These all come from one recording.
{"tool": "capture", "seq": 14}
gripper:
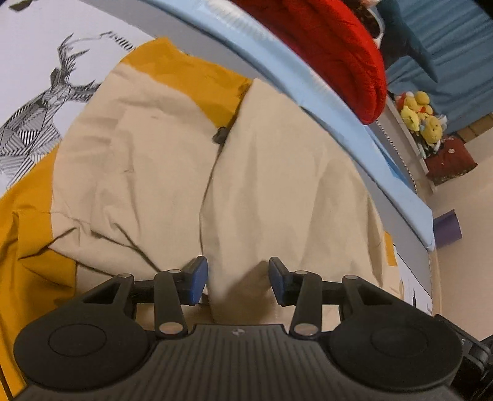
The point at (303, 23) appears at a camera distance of 38.3 cm.
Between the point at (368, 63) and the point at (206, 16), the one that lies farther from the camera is the point at (368, 63).
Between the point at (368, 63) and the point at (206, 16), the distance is 38.0 cm.
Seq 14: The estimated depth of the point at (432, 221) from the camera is 78.5 cm.
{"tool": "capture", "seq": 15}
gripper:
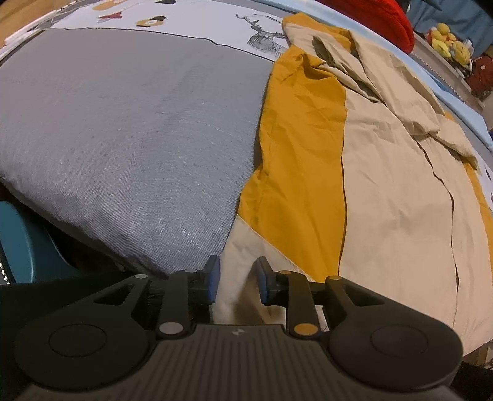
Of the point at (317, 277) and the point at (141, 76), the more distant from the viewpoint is the point at (141, 76).
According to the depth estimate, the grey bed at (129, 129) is 20.9 cm from the camera.
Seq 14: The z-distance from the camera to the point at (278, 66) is 41.9 cm.
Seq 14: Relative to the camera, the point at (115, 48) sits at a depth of 22.2 cm.
